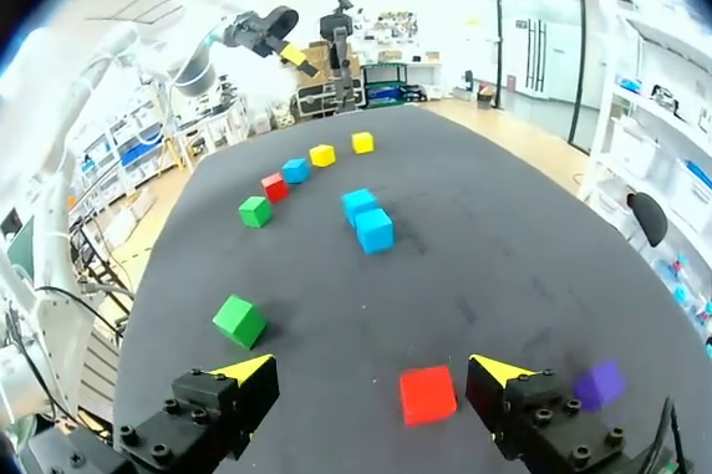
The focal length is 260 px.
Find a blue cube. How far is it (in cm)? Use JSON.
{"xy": [375, 225], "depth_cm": 25.1}
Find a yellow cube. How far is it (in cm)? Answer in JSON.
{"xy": [321, 154], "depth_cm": 40.6}
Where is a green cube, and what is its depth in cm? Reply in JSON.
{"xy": [239, 320], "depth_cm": 18.5}
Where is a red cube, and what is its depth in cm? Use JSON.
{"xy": [427, 388], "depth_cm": 14.2}
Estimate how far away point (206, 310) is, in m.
0.23
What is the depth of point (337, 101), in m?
2.19
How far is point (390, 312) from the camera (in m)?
0.22
